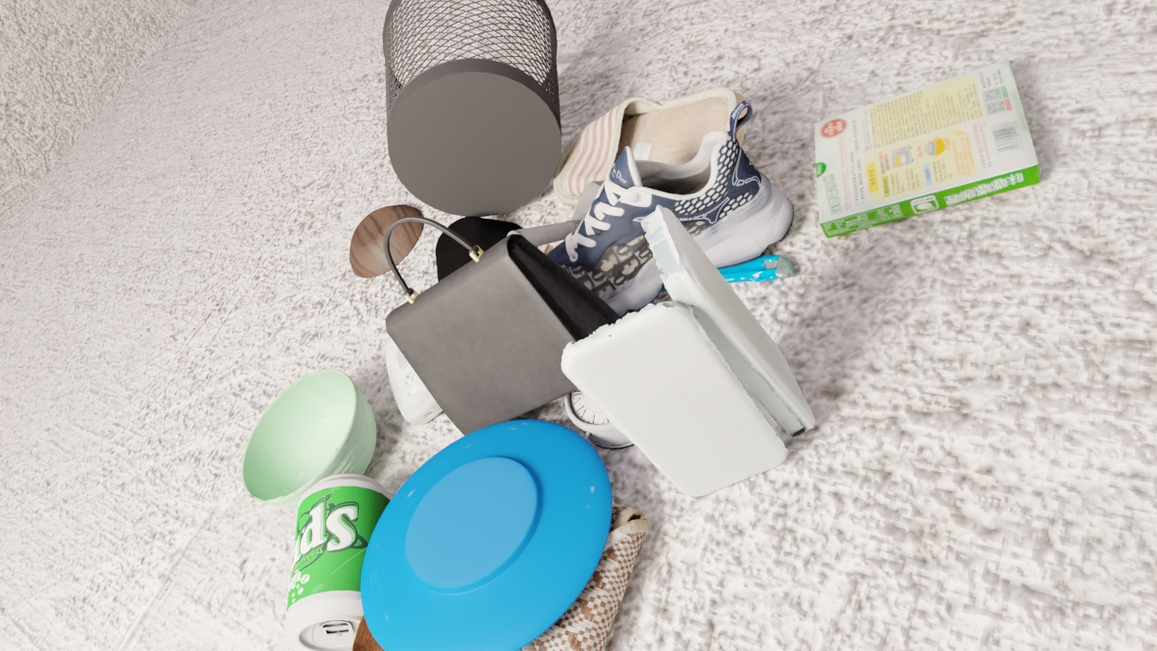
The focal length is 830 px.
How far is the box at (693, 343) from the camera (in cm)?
59.2
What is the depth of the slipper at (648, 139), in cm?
84.6
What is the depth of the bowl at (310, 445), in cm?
85.6
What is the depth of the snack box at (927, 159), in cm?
70.9
